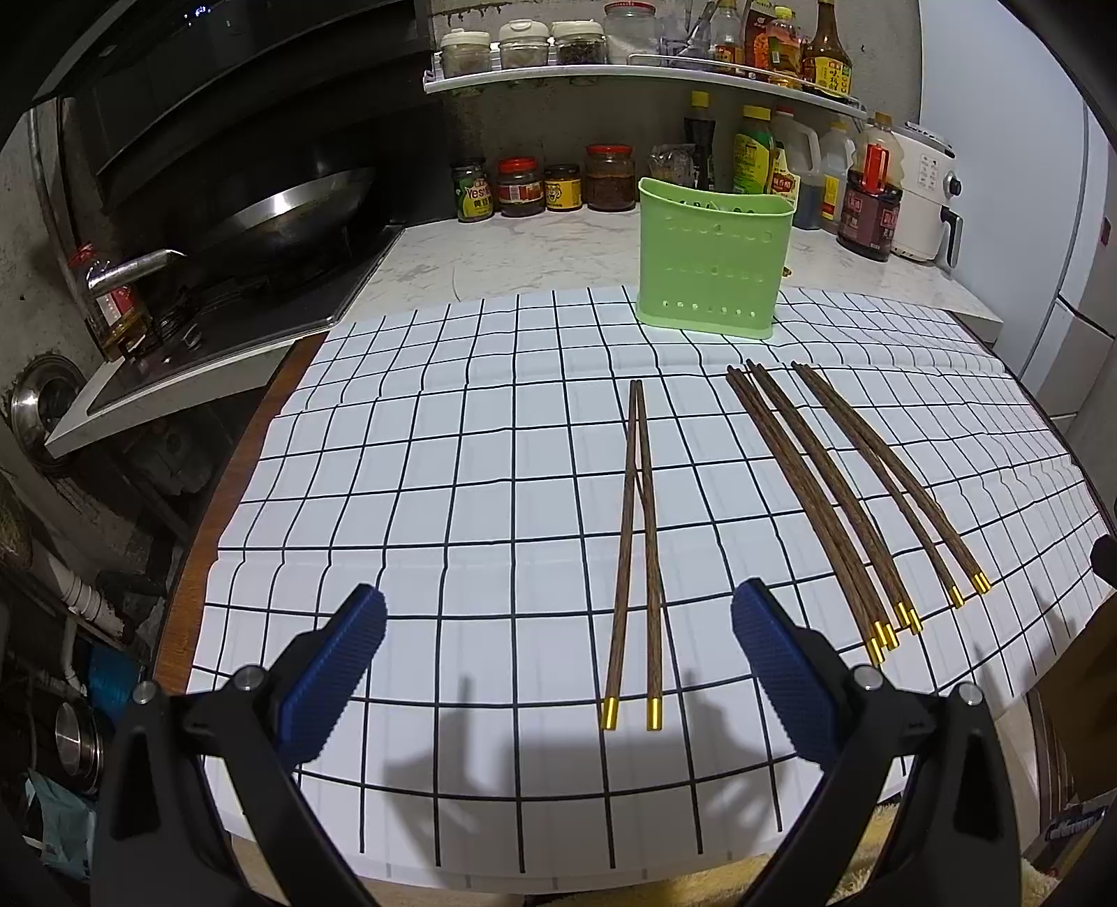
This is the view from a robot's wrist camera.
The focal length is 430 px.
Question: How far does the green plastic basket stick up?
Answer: 5.0 inches.

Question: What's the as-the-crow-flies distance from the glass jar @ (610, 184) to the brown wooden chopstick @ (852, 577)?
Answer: 28.7 inches.

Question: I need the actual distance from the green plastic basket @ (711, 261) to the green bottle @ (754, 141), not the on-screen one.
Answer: 20.7 inches.

